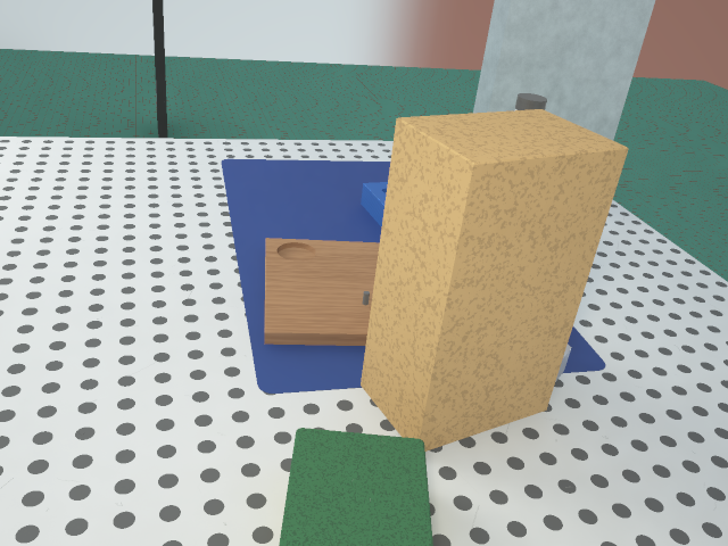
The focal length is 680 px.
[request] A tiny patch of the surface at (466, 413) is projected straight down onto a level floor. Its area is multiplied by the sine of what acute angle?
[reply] 0°.
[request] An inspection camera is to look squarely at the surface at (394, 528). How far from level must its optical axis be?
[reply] 90°.
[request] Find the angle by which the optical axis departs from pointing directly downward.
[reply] 61°.
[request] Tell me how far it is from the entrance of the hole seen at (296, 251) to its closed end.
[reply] 0.5 cm.
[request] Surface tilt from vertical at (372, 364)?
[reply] 0°.
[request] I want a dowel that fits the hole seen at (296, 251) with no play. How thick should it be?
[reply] 3.3 cm.
